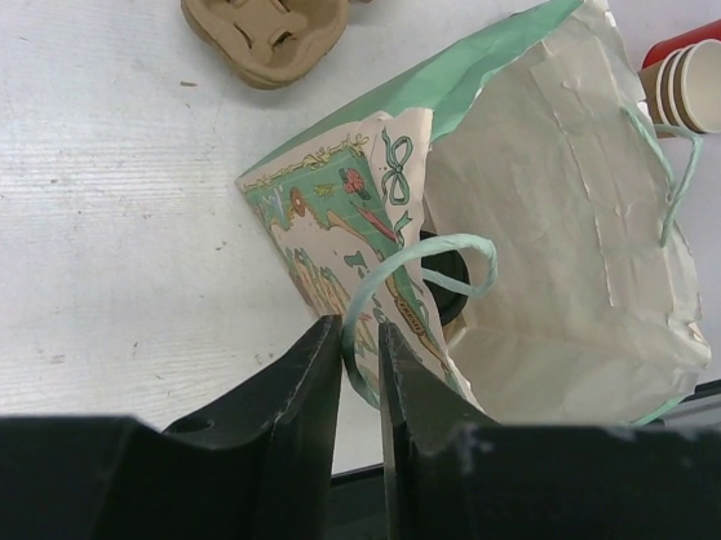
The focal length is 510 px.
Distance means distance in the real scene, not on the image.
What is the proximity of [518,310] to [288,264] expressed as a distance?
0.604ft

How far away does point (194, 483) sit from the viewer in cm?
4.4

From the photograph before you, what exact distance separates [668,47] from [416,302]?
548 millimetres

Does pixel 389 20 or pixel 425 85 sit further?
pixel 389 20

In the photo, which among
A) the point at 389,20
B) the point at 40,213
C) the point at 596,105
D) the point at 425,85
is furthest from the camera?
the point at 389,20

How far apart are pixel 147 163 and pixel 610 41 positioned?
1.067 feet

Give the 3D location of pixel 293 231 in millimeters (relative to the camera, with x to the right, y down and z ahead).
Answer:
(-46, -26, 352)

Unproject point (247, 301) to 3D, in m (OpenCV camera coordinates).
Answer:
(-0.094, 0.026, 0.429)

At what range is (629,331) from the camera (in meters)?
0.292

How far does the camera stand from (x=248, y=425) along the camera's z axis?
0.074 meters

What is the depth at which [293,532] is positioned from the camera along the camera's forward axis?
7.5 cm

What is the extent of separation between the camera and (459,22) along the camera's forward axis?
1.628ft

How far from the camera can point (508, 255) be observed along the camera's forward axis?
1.218ft

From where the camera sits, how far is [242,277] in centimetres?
42.6

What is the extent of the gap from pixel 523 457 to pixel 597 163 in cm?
27.6

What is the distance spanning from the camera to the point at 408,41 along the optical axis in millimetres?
477

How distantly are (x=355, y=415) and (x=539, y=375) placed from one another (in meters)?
0.193

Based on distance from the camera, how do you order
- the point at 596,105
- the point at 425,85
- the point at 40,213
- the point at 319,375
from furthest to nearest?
1. the point at 40,213
2. the point at 596,105
3. the point at 425,85
4. the point at 319,375

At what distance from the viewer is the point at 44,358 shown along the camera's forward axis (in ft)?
1.226

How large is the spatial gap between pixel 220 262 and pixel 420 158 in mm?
263

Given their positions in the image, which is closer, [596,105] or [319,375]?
[319,375]

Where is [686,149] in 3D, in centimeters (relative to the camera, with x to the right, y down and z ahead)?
(41.8, -15.5, 63.3)

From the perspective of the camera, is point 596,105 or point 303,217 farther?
point 303,217
